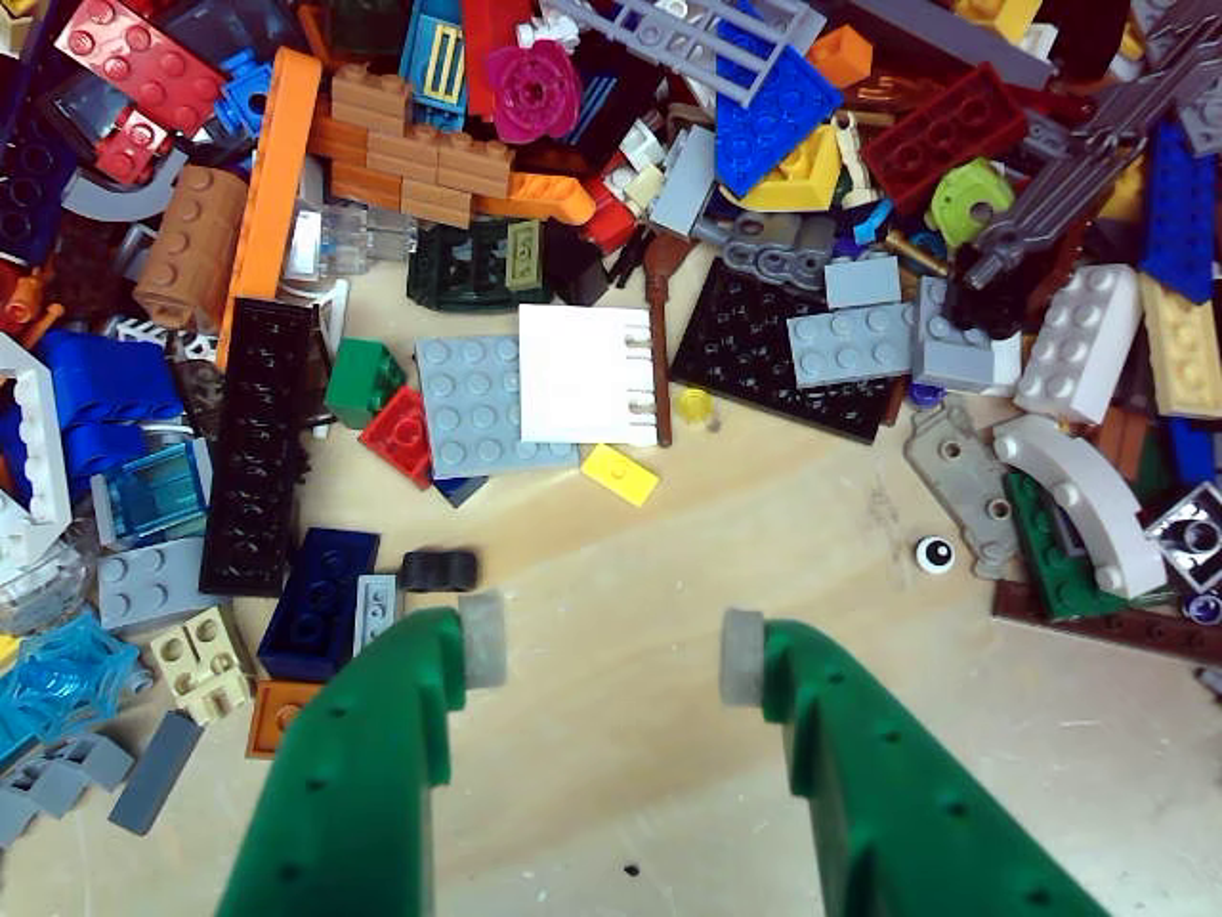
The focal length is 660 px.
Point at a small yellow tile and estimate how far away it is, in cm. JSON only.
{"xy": [619, 474], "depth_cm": 19.6}
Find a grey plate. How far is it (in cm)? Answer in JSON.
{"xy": [476, 400], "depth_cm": 19.4}
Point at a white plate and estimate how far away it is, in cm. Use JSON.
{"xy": [587, 373], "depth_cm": 19.5}
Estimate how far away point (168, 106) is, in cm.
18.9
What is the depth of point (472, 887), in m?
0.183
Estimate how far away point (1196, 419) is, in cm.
17.7
